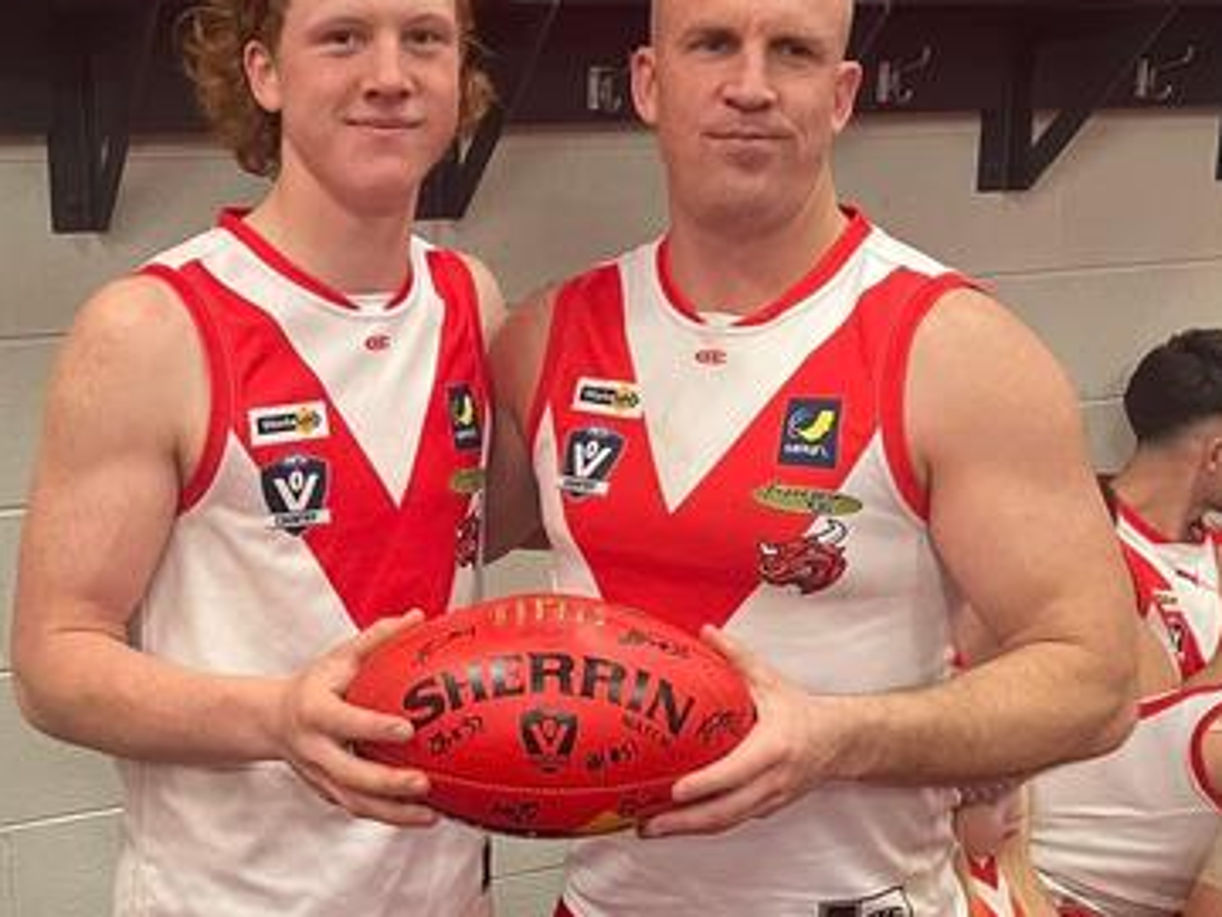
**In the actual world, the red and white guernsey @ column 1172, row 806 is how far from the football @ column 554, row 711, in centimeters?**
120.1 centimeters

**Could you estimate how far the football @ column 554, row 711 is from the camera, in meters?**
1.344 meters

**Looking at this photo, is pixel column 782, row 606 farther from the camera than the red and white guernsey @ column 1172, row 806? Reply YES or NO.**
NO

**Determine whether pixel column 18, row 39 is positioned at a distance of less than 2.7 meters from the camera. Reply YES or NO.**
YES

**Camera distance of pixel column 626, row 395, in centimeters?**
156.3 centimeters

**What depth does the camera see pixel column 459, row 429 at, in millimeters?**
1581 millimeters

